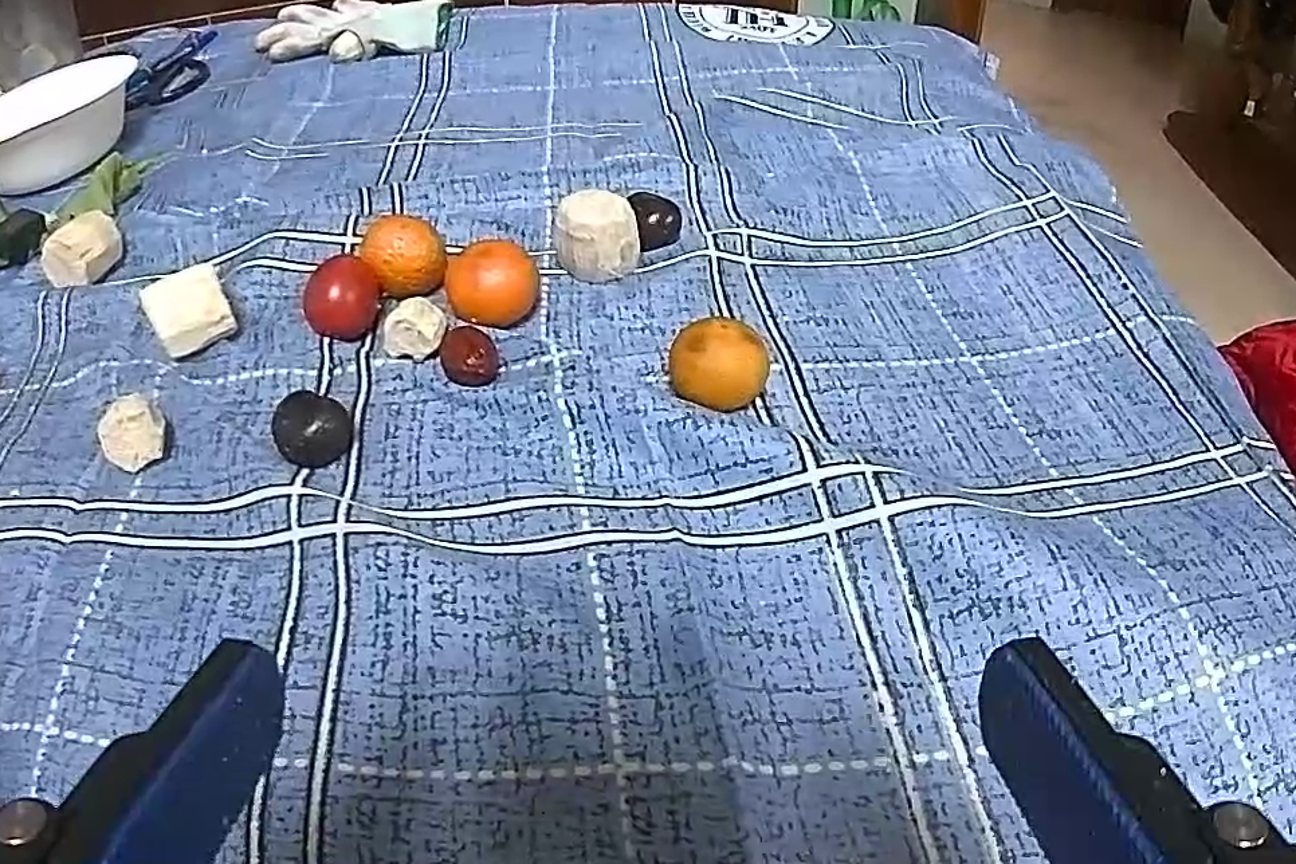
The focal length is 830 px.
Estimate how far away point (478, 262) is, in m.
0.295
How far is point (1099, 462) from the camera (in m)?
0.243
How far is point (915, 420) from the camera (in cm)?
26.6
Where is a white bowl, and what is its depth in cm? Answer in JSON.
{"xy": [52, 124], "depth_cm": 39.3}
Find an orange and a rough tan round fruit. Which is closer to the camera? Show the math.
Orange: pixel (493, 281), depth ~ 29.3 cm
Rough tan round fruit: pixel (717, 360), depth ~ 25.9 cm
Compare the depths: 25.9 < 29.3
Closer: rough tan round fruit
